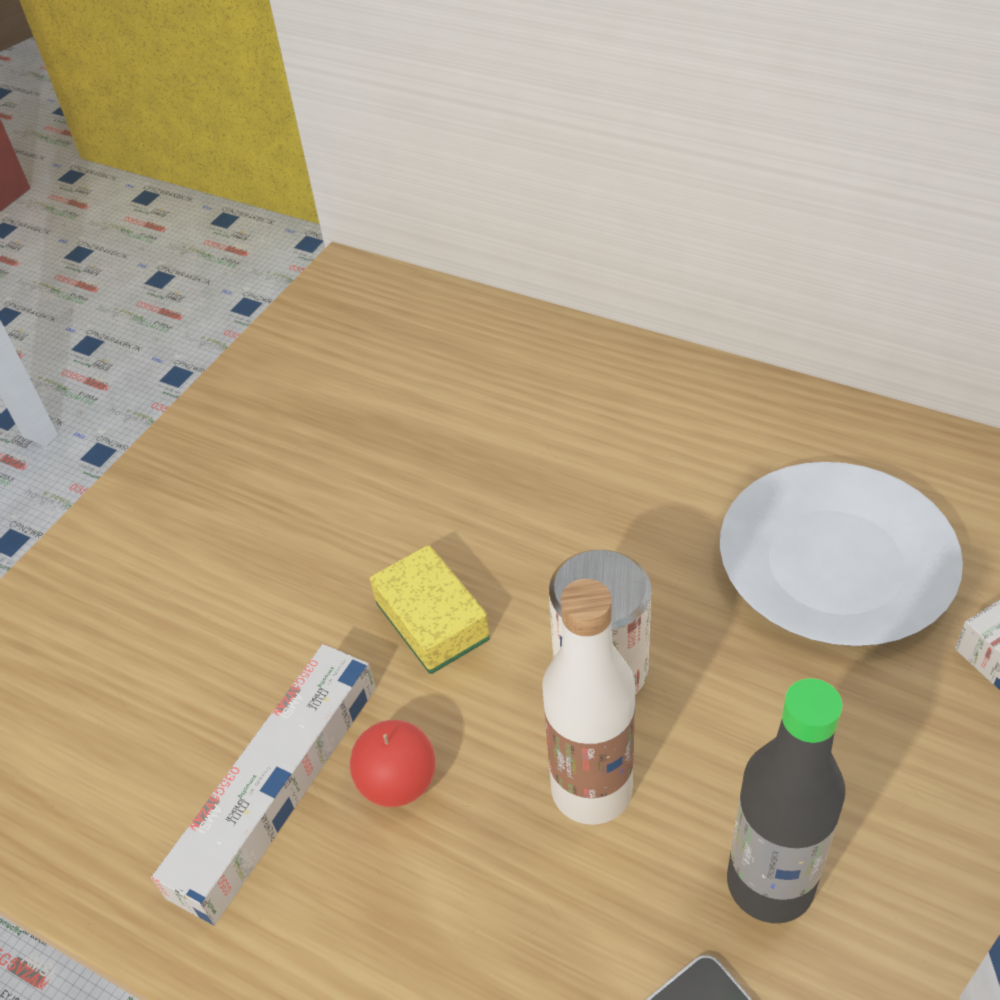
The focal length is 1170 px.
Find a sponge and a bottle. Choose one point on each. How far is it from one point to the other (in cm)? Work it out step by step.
Sponge: at (430, 609), depth ≈ 93.5 cm
Bottle: at (788, 808), depth ≈ 67.7 cm
Gap across the image ≈ 24.0 cm
Depth gap = 93.5 - 67.7 = 25.8 cm
Total distance = √(gap across the image² + depth gap²) = √(24.0² + 25.8²) = 35.2 cm
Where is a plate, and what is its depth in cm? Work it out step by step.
Position in the image: (841, 553)
Edge pixels: (723, 524), (959, 583)
Apparent size = √((959 - 723)² + (583 - 524)²) = 243 px
True size ≈ 19.2 cm
Distance = focal length × true size / apparent size = 1170 × 19.2 / 243 = 92.4 cm
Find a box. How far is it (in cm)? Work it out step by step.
Position in the image: (264, 785)
Edge pixels: (179, 906), (349, 656)
Apparent size = √((349 - 179)² + (906 - 656)²) = 302 px
True size ≈ 21.5 cm
Distance = focal length × true size / apparent size = 1170 × 21.5 / 302 = 83.3 cm
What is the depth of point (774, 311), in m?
1.100
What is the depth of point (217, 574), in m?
1.023
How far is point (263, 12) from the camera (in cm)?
225.6
